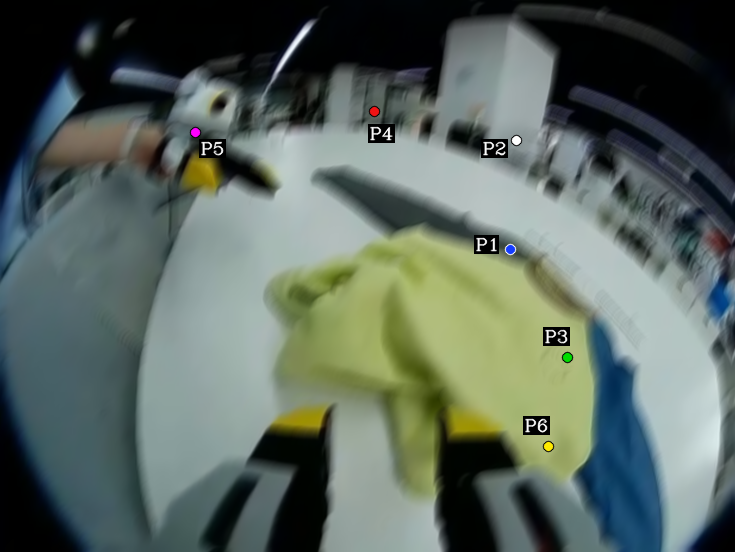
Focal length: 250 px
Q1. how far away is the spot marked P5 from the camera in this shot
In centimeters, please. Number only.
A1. 19.9

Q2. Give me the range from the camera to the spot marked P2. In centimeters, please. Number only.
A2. 215.6

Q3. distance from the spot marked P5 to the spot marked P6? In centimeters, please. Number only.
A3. 42.8

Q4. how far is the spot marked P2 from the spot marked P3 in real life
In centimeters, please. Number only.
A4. 294.4

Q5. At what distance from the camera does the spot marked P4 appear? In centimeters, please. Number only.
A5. 518.1

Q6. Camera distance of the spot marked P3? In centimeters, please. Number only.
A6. 17.7

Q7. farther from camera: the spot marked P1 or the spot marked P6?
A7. spot marked P1

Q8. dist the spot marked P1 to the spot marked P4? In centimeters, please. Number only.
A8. 628.3

